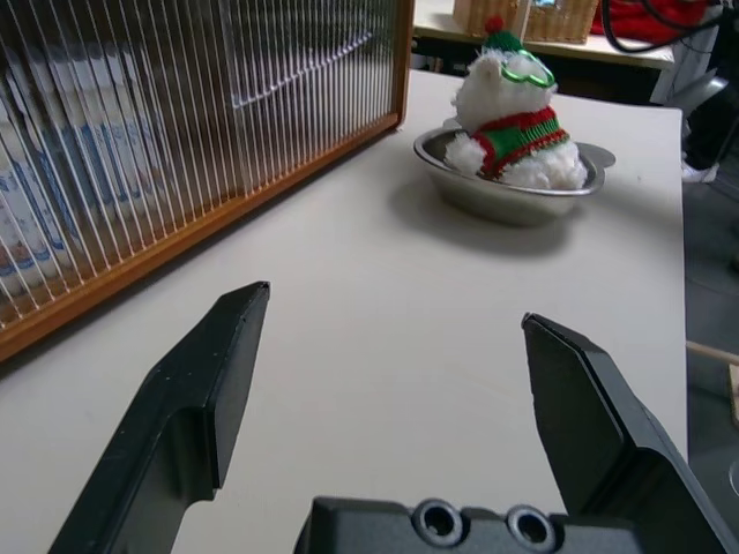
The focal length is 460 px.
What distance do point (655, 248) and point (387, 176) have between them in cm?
21.3

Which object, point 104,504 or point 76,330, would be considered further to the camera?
point 76,330

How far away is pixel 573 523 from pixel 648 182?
0.43 meters

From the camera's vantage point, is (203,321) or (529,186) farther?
(529,186)

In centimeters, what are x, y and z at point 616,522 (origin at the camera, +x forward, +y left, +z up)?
(6.0, -3.3, -3.3)

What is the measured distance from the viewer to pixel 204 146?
273 mm

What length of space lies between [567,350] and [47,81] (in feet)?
0.73

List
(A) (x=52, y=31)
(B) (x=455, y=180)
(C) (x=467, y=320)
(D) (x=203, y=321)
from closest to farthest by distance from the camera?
(D) (x=203, y=321) < (A) (x=52, y=31) < (C) (x=467, y=320) < (B) (x=455, y=180)

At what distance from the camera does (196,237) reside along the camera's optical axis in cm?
28.4

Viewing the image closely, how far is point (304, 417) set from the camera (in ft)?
0.65

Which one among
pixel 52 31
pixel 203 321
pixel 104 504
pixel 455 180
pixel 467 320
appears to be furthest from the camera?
pixel 455 180

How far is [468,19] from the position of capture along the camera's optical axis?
958mm

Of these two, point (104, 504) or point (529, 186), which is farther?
point (529, 186)

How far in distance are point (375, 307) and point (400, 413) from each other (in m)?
0.08

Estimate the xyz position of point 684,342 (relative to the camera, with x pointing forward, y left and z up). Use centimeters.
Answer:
(24.8, -17.4, -3.5)

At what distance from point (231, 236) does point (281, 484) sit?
18.4 cm

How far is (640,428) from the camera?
0.07 metres

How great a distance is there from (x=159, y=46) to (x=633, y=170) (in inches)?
16.01

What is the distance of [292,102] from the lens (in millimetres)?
325

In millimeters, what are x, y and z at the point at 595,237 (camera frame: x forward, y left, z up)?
(333, -167, 30)

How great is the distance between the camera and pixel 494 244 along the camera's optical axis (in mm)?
320

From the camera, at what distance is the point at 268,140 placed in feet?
1.04

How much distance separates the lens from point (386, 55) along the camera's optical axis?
0.41 metres
